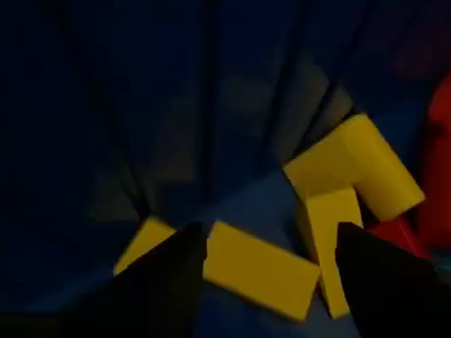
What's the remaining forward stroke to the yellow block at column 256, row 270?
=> about 5.9 cm
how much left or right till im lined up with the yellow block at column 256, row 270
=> 0.2 cm left
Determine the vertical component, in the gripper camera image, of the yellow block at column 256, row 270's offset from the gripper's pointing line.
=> 5.3 cm down
